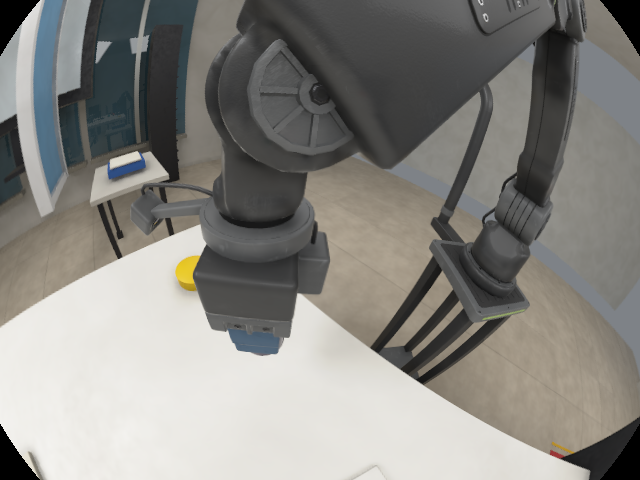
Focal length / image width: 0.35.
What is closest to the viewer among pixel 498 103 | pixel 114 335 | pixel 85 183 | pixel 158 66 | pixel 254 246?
pixel 254 246

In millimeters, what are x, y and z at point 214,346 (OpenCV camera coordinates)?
(-162, 164, 289)

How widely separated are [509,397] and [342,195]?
2652 mm

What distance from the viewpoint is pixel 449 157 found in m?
4.144

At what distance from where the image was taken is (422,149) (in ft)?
14.746

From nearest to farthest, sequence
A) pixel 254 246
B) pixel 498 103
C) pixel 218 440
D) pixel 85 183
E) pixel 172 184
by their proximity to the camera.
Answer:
pixel 254 246 → pixel 172 184 → pixel 218 440 → pixel 85 183 → pixel 498 103

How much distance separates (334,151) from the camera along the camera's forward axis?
2.38 inches

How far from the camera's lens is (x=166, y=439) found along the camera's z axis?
0.501 ft

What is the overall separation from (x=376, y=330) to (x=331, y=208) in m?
1.443

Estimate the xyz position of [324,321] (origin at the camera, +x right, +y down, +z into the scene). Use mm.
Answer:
(8, 141, 368)

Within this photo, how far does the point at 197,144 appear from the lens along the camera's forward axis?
8.864 ft

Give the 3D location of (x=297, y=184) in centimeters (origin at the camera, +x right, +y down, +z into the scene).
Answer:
(-1.1, -2.6, 10.2)

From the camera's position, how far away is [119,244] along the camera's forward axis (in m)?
1.337

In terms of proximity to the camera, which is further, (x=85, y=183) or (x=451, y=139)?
(x=451, y=139)

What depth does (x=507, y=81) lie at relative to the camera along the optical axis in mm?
2511

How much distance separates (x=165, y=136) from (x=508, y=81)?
5.987 meters

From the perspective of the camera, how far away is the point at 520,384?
35.07 inches

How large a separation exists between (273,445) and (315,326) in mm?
207

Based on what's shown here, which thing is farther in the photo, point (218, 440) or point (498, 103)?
point (498, 103)

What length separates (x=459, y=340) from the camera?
1223 mm

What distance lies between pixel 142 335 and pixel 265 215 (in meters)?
0.352

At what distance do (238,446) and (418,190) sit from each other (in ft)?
12.896
